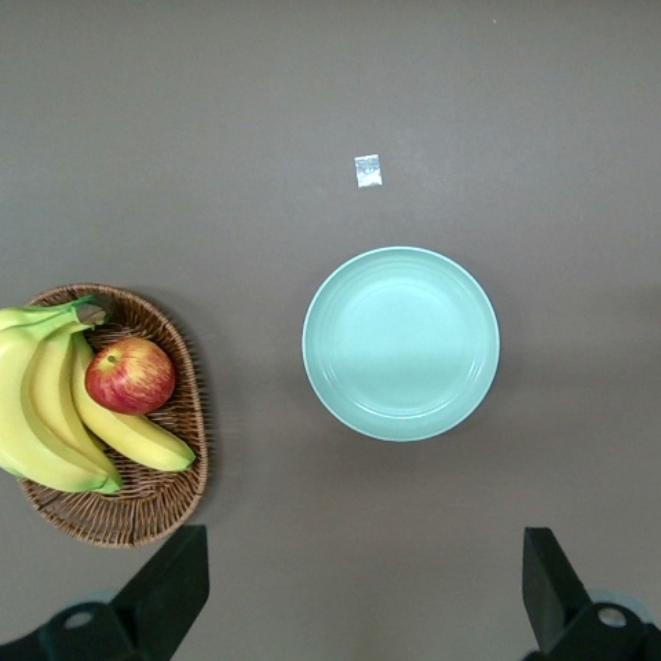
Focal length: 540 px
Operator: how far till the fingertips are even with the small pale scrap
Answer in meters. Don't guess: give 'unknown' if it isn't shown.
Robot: Roughly 0.387 meters
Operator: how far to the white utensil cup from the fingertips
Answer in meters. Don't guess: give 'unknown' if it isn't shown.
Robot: unknown
